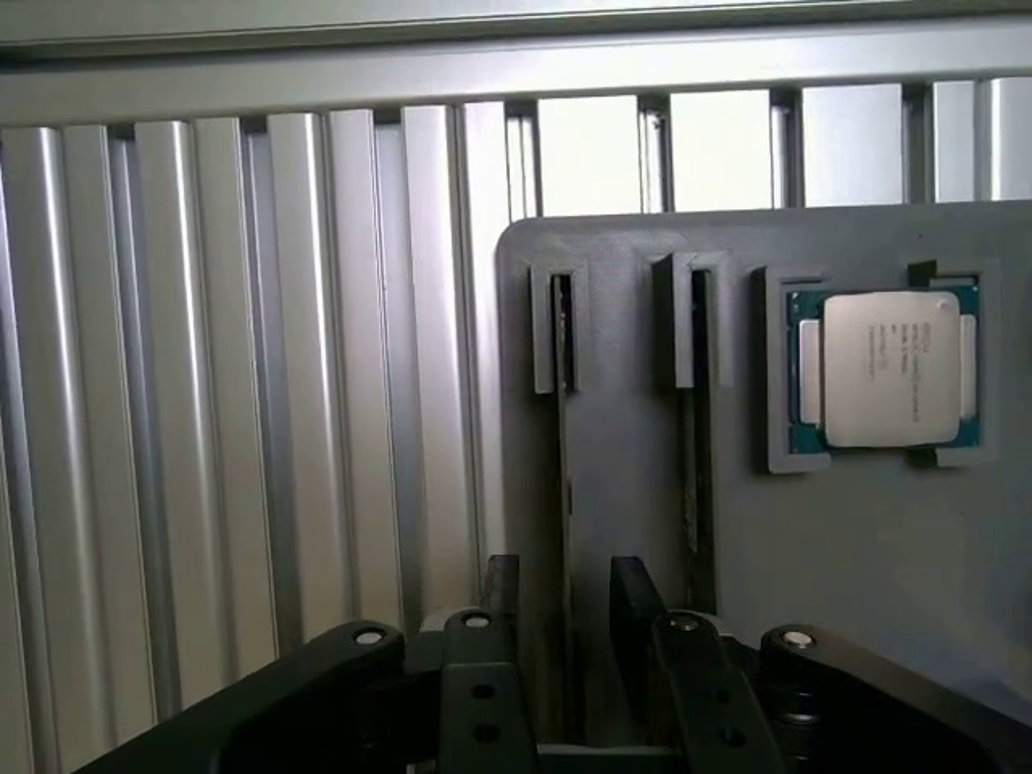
Input: Can I get the width of the processor chip?
[A] 3.8 centimeters
[B] 2.7 centimeters
Output: A
